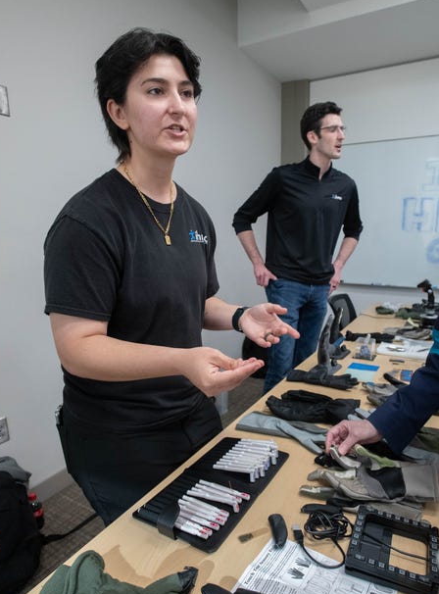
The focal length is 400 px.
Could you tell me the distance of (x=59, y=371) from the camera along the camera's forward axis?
7.03 feet

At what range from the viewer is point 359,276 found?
13.8 feet

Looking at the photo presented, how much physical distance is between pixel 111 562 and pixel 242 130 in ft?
11.5

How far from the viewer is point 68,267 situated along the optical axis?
838 mm

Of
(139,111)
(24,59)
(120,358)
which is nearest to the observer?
(120,358)

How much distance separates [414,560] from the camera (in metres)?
0.73

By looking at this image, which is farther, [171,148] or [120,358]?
[171,148]

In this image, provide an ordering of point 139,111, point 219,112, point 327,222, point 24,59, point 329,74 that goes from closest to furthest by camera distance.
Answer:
point 139,111
point 24,59
point 327,222
point 219,112
point 329,74

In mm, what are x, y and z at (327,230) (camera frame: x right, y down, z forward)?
(677, -413, 2506)

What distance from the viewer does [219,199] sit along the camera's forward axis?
132 inches

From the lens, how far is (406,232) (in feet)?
12.9

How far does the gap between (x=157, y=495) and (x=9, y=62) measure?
75.1 inches

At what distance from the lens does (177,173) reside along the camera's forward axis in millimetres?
2833

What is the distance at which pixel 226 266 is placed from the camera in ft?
11.5

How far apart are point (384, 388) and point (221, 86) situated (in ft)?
9.12

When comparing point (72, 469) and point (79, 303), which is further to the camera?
point (72, 469)

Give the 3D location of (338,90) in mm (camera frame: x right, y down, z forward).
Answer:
(1196, -2070, 4044)

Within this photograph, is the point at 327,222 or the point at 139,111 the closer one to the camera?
the point at 139,111

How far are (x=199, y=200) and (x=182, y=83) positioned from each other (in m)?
2.11

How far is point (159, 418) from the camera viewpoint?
3.34 ft

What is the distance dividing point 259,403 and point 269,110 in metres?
3.52

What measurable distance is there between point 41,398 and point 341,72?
3.93 m

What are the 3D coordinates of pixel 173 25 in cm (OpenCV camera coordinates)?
(-30, -181, 272)
